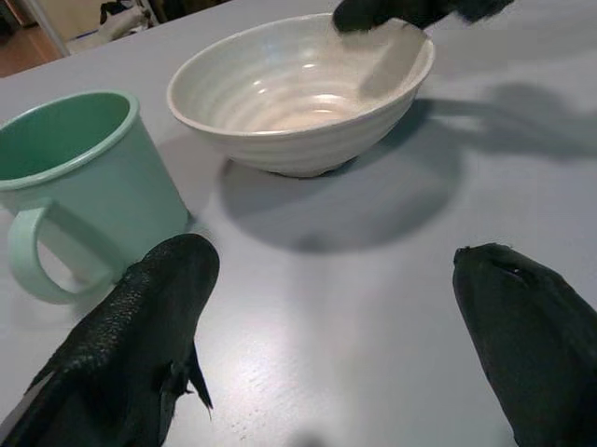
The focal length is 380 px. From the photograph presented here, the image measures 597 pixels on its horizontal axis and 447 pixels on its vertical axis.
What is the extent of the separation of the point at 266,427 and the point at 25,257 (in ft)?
0.395

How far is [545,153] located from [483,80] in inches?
3.72

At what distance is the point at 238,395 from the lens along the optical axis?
16.3cm

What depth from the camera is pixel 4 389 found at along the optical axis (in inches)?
7.19

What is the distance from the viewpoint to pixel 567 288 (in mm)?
71

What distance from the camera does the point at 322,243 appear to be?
0.209 m

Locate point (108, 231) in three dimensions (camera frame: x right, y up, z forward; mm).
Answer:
(-94, -3, 184)

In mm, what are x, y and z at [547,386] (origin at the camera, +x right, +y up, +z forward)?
(44, -29, 68)

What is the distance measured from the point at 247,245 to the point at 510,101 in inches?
8.29

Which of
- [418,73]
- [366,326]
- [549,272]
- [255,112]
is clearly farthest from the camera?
[255,112]

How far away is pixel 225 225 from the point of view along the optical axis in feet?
0.762

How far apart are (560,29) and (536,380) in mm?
369

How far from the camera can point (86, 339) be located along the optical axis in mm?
59

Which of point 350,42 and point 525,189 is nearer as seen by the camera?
point 525,189

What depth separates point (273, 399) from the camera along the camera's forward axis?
15.8 cm

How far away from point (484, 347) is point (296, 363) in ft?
0.315

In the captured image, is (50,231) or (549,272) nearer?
(549,272)

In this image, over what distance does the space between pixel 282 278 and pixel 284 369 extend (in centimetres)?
4.8

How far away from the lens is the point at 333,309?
18.1 cm

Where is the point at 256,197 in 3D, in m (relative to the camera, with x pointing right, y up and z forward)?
(-0.029, 0.017, 0.243)

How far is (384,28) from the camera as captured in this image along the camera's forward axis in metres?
0.258

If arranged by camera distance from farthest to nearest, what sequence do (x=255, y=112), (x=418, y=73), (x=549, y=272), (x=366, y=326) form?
(x=255, y=112) > (x=418, y=73) > (x=366, y=326) > (x=549, y=272)

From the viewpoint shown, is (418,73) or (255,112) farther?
(255,112)
